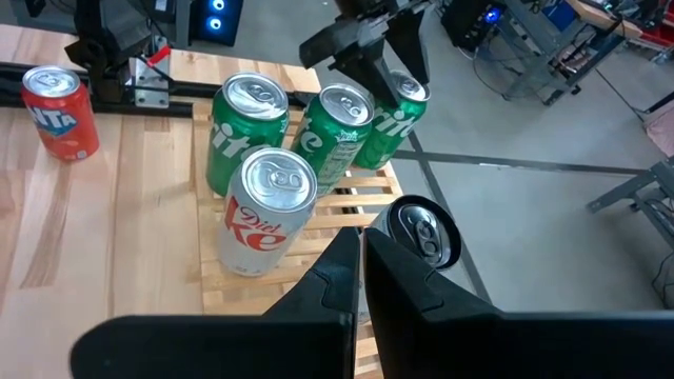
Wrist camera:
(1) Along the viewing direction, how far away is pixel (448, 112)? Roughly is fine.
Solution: 100 in
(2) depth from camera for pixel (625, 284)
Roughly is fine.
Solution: 83 in
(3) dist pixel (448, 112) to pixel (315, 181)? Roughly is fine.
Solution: 99 in
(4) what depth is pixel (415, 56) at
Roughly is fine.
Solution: 15 in
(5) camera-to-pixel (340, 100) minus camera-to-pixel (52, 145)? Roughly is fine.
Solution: -5 in
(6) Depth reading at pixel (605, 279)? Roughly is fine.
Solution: 82 in
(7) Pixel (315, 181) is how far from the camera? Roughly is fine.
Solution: 10 in
